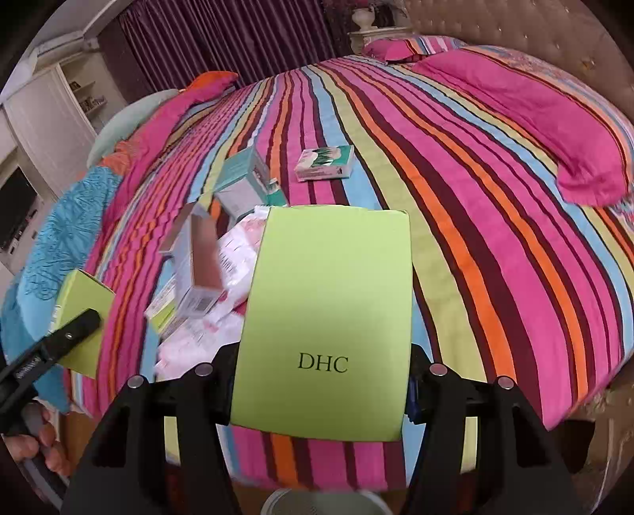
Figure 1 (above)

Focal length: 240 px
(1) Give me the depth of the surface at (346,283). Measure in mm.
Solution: 80mm
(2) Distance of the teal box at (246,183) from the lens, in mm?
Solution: 233mm
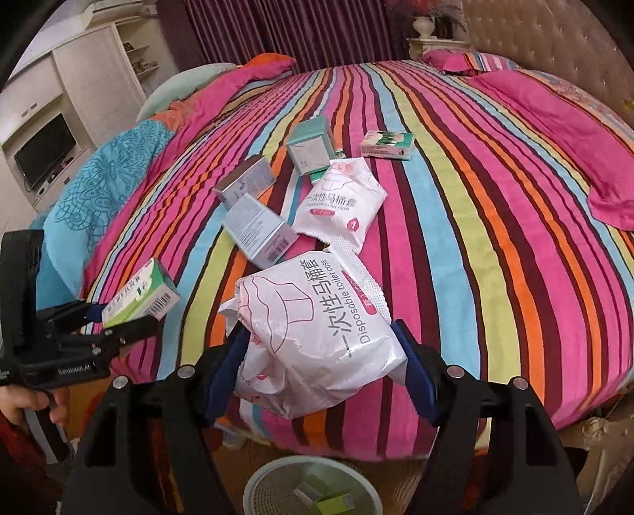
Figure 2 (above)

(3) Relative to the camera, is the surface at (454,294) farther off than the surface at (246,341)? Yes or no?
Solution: yes
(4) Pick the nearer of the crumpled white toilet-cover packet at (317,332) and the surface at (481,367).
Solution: the crumpled white toilet-cover packet at (317,332)
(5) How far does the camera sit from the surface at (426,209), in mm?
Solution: 234mm
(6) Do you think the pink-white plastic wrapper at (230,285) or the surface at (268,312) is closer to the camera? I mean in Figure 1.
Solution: the surface at (268,312)
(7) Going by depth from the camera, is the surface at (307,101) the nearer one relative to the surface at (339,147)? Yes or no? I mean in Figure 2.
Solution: no
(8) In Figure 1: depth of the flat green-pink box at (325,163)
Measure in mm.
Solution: 280mm
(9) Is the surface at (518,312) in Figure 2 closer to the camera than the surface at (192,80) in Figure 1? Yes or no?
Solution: yes
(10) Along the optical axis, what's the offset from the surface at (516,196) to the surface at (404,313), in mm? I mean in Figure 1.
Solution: -127mm
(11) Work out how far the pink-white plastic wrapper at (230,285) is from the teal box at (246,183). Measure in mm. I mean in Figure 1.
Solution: 107mm
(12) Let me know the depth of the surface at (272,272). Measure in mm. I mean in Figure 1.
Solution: 82mm
